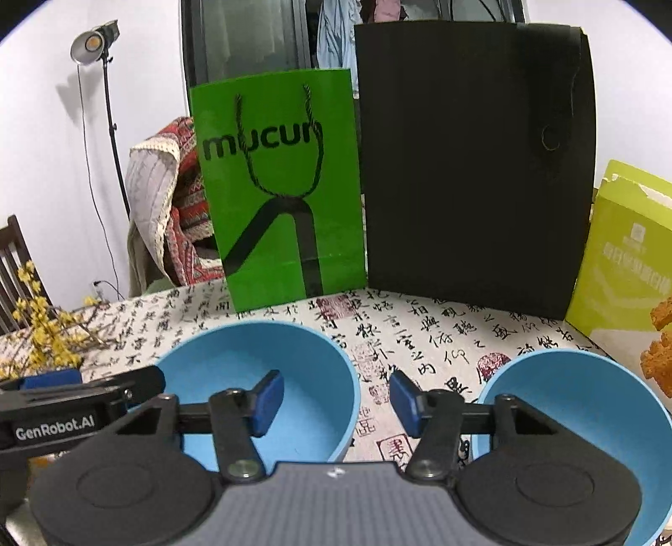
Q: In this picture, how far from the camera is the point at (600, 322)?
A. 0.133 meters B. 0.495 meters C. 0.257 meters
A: C. 0.257 meters
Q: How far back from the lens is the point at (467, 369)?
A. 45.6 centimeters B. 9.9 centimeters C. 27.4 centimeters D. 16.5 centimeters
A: C. 27.4 centimeters
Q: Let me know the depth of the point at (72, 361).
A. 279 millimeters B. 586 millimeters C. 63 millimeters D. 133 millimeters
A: A. 279 millimeters
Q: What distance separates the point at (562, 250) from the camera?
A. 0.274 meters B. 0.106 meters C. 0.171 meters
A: A. 0.274 meters
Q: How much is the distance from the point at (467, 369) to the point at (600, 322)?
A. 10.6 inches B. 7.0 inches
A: B. 7.0 inches
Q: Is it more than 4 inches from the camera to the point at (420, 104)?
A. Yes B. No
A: A. Yes
